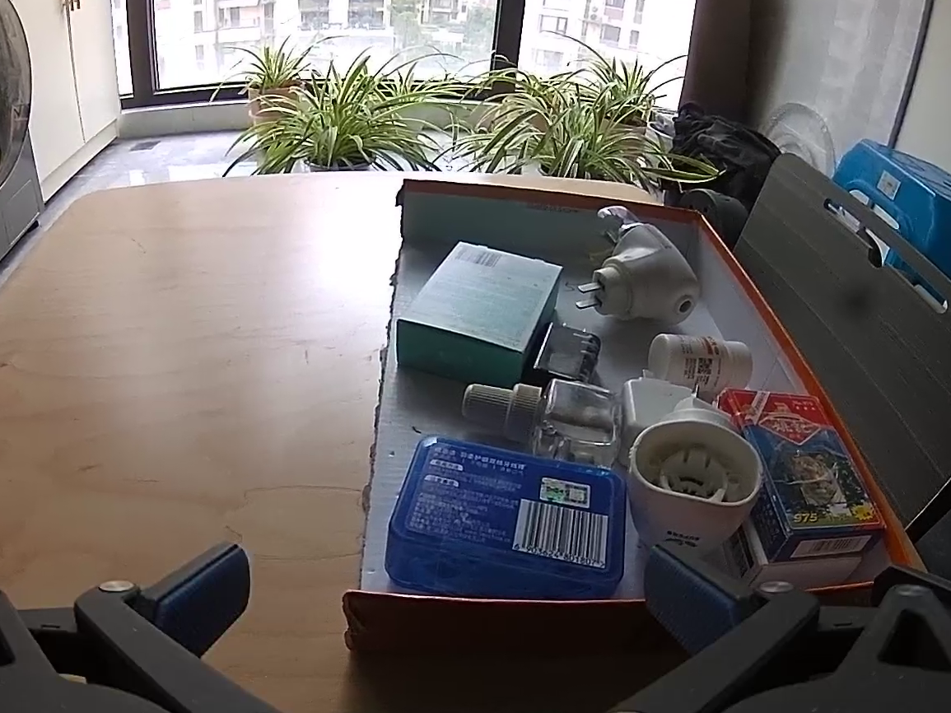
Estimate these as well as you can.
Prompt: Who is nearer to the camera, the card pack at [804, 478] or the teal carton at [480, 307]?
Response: The card pack.

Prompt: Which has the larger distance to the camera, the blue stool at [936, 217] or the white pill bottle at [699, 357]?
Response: The blue stool.

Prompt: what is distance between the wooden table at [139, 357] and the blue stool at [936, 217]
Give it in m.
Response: Around 0.883 metres.

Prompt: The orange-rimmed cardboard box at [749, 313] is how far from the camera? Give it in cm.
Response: Around 34.8 centimetres.

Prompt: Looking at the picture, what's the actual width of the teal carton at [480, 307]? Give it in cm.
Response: Around 7.2 centimetres.

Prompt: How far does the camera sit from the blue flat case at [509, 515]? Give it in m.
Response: Around 0.223 metres.

